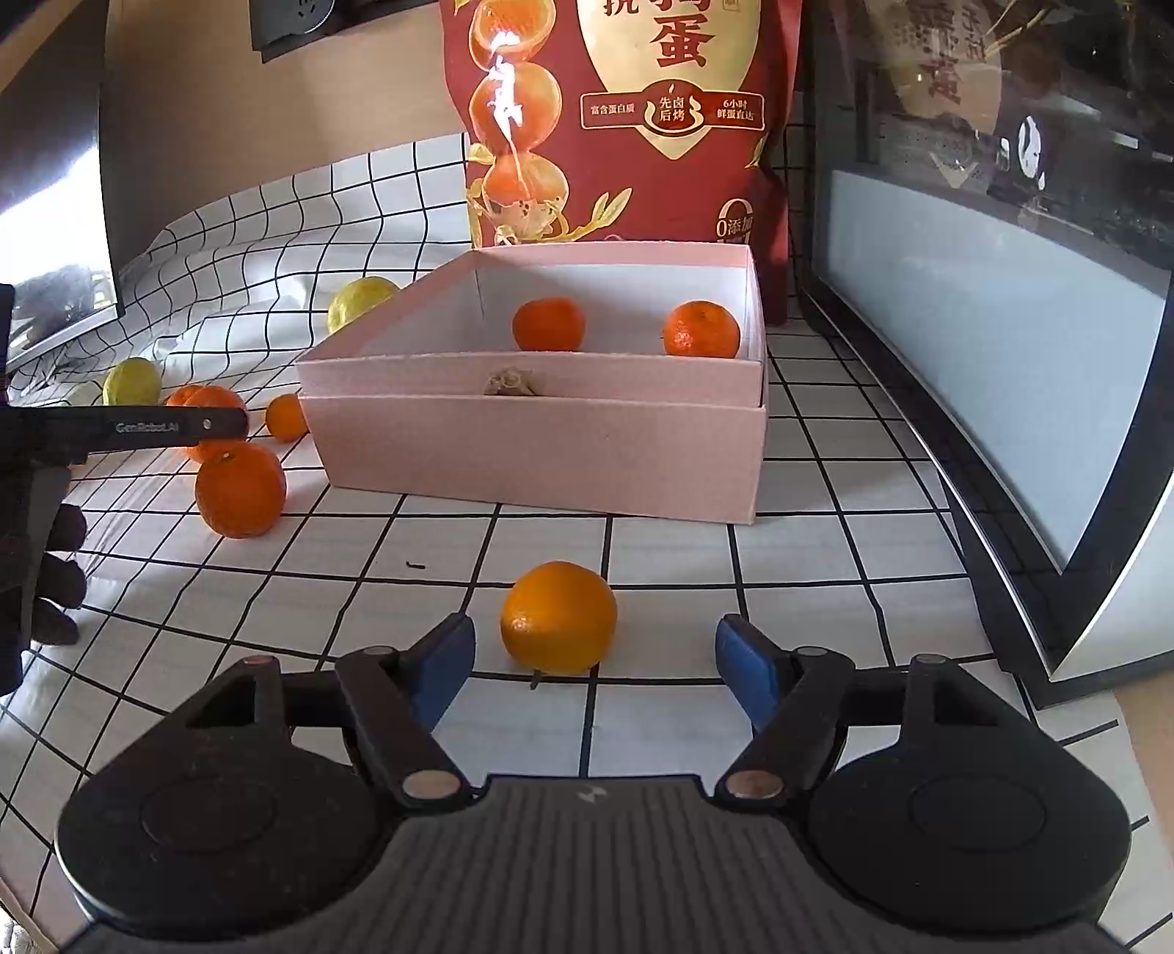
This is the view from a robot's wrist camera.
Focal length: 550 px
* **the orange physical width:** 3.3 cm
* **the orange depth from viewpoint:** 14.5 cm
